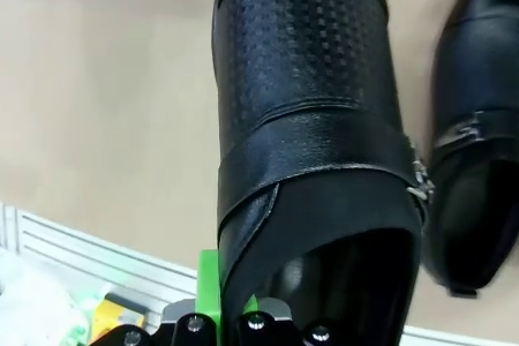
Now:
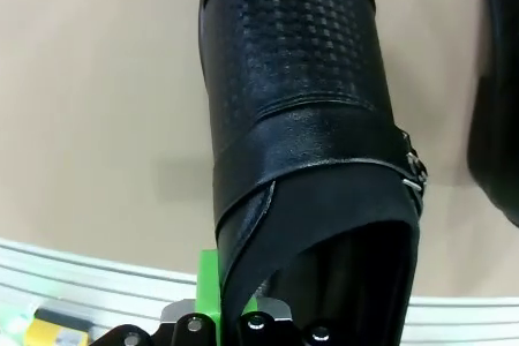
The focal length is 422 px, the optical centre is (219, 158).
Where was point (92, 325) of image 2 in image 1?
[148, 311]
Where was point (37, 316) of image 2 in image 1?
[107, 298]
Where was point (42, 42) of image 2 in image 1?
[134, 116]
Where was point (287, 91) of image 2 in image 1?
moved
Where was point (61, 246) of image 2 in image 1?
[134, 246]
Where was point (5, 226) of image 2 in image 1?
[97, 228]
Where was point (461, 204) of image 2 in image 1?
hidden
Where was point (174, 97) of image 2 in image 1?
[216, 162]
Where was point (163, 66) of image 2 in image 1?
[210, 142]
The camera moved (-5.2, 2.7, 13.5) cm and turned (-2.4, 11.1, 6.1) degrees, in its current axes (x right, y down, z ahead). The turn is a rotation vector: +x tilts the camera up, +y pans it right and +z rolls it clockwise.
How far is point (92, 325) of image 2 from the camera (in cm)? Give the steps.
In image 1: (148, 311)
Lens distortion: too large to triangulate
Depth by eye ≈ 48.2 cm
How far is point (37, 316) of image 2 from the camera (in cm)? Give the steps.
In image 1: (107, 298)
Lens distortion: too large to triangulate
Depth by eye ≈ 46.9 cm
